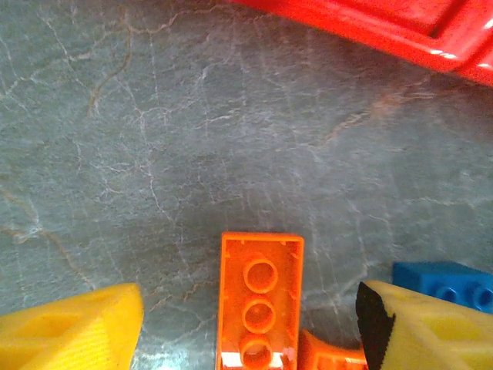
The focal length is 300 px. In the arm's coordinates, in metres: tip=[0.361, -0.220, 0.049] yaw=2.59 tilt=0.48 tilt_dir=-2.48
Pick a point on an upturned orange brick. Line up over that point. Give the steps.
Upturned orange brick: at (259, 301)
Spot straight below the gripper: (236, 275)
Error right in the picture ≈ 0.009 m
Error up in the picture ≈ -0.011 m
Picture right, in the arm's axes = (cos(yaw), sin(yaw)) = (cos(2.59), sin(2.59)) = (-0.852, 0.524)
Picture up, in the arm's axes = (-sin(yaw), cos(yaw)) = (-0.524, -0.852)
Move = error right * picture right + error up * picture up = 0.009 * (-0.852, 0.524) + (-0.011) * (-0.524, -0.852) = (-0.002, 0.014) m
Goal = tip + move = (0.361, -0.220) + (-0.002, 0.014) = (0.359, -0.206) m
Distance to move = sqrt((-0.002)^2 + 0.014^2) = 0.014 m
Lined up before moving (within 0.02 m)? 0.014 < 0.02, so yes
